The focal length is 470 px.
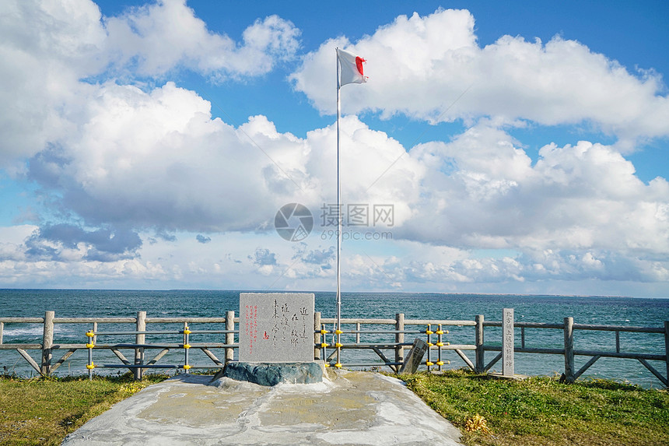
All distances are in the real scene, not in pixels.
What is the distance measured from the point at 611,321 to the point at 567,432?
216ft

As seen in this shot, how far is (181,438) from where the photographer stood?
6.14 meters

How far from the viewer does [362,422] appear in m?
6.86

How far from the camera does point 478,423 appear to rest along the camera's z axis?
7145 mm

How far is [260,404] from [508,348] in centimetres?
636

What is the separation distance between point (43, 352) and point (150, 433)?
656 cm

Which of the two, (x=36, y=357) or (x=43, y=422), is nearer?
(x=43, y=422)

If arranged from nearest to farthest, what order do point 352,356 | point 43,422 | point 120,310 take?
point 43,422 < point 352,356 < point 120,310

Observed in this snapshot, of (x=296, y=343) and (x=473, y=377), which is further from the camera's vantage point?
(x=473, y=377)

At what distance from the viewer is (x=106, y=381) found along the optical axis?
36.1 ft

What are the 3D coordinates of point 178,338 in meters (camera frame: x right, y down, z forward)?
(-10.59, 7.87, 31.83)

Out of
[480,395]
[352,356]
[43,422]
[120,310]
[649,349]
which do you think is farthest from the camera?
[120,310]

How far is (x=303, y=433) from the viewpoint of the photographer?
6363 mm

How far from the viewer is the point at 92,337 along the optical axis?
10.9 m

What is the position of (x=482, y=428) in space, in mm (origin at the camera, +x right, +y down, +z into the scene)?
(2235, 3097, 7070)

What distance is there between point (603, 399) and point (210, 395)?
7550 millimetres

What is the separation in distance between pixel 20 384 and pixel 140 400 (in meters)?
4.22

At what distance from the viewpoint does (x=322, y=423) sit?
681cm

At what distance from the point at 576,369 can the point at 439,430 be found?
17.0 m

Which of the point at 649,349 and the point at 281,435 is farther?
the point at 649,349

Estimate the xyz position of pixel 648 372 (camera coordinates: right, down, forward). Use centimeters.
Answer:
(1219, 580, 1820)

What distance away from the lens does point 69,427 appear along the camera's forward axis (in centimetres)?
712

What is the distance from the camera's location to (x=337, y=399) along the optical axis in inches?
316
